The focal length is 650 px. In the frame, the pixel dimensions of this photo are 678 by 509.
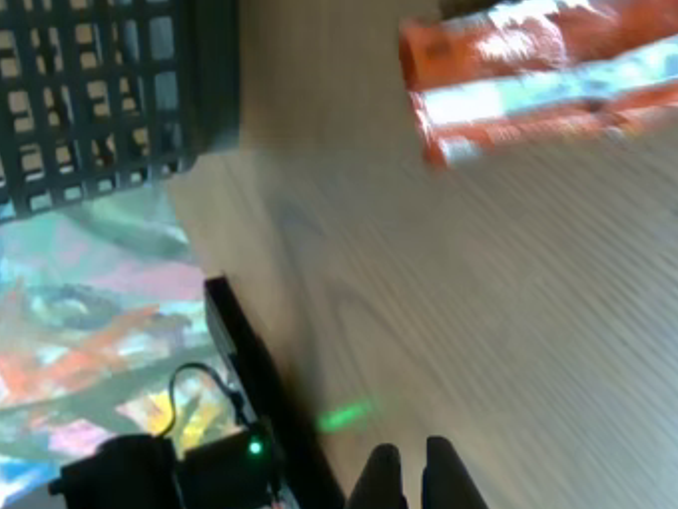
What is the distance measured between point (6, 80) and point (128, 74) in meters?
0.07

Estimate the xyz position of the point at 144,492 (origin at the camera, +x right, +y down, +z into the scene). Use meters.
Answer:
(-0.135, 0.167, 0.465)

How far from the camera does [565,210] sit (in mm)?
193

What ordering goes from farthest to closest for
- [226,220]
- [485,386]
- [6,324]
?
[6,324]
[226,220]
[485,386]

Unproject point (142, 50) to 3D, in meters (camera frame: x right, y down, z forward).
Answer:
(-0.123, -0.129, 0.421)

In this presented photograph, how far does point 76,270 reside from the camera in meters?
1.00

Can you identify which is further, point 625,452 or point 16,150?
point 16,150

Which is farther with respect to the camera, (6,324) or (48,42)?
(6,324)

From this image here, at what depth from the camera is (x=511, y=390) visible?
23.9cm

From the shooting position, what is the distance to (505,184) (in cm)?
21.7

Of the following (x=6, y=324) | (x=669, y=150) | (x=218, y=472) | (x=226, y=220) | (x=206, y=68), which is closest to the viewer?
(x=669, y=150)

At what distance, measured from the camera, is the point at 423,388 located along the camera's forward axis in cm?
30.6

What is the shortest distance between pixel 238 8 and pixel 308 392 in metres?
0.27

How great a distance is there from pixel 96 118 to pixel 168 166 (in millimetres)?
67

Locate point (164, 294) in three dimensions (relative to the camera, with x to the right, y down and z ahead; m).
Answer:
(-0.284, 0.066, 1.095)

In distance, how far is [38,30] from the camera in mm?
381

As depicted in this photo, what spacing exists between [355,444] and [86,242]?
2.321 ft

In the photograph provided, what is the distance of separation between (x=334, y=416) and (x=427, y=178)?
8.84 inches

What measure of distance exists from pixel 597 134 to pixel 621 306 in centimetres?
5.0

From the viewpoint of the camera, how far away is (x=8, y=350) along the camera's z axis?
102.4cm

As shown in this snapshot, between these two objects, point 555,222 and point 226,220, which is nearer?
point 555,222

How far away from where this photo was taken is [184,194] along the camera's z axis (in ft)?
2.47

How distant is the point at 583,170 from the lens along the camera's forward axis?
183mm
